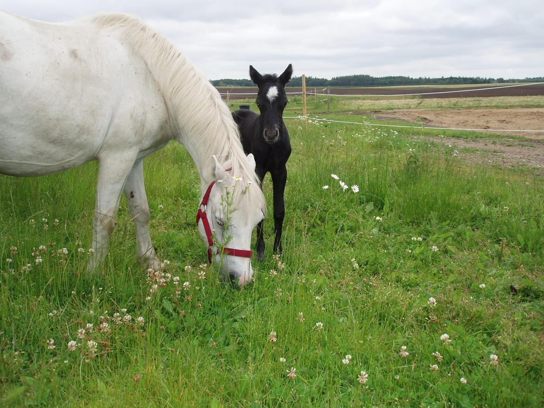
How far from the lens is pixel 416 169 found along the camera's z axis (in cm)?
505

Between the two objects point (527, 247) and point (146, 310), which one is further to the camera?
point (527, 247)

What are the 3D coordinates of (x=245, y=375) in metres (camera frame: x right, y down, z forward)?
(-0.13, 0.86, 2.00)

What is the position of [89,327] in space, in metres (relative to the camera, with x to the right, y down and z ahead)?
(-0.99, 0.67, 2.17)

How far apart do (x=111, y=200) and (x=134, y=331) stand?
1199 mm

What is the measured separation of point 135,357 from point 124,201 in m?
3.25

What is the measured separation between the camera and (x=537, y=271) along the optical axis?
10.6ft

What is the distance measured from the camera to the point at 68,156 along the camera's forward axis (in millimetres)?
2979

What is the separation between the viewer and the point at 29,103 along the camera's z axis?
2.71 m

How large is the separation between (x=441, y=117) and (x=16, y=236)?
639 inches

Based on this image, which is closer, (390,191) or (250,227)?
(250,227)

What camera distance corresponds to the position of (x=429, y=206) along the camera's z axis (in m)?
4.36

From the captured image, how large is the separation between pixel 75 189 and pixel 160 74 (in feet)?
6.27

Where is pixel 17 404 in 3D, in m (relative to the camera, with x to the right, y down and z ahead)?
(-1.14, 0.89, 1.78)

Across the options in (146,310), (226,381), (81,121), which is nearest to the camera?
(226,381)

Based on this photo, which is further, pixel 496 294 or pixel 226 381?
pixel 496 294

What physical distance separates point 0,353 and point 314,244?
103 inches

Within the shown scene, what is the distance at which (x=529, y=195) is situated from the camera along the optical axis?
4.60m

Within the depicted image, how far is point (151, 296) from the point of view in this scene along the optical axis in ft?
8.23

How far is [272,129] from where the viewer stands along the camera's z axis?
12.0ft

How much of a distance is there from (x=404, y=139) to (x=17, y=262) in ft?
25.2

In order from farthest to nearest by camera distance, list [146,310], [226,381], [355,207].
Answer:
[355,207] > [146,310] > [226,381]

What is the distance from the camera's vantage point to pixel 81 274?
8.92ft
